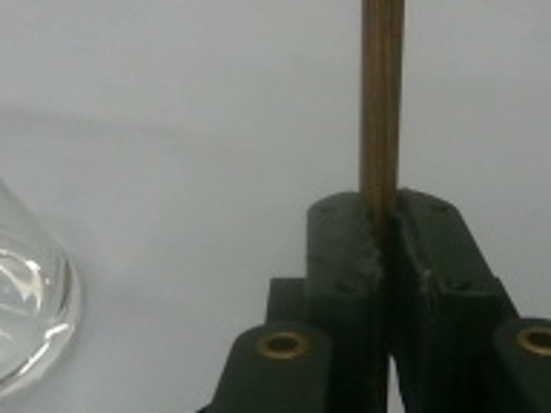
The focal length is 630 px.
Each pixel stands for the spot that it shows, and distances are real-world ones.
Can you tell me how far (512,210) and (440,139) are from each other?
0.041 meters

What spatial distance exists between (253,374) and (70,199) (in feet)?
0.679

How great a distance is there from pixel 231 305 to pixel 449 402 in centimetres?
15.4

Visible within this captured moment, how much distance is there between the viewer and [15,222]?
0.191 metres

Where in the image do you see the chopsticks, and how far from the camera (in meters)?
[380,30], 0.080 meters

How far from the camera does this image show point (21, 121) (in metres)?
0.277

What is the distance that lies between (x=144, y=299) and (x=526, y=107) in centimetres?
16.8

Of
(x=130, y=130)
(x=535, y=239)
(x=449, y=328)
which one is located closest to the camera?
(x=449, y=328)

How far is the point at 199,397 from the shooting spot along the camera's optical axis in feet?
0.697

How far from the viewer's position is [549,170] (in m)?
0.233

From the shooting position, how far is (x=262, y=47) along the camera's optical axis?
0.916 feet

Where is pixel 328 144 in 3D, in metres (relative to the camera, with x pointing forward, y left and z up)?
(0.251, -0.022, 0.025)

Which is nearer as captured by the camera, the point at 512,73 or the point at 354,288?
the point at 354,288

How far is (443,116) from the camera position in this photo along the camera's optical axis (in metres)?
0.251

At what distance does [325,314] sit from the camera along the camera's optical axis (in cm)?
7.6

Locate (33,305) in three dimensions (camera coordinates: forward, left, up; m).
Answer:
(0.197, 0.074, -0.030)

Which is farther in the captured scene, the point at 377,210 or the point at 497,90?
the point at 497,90

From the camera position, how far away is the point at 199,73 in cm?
27.7
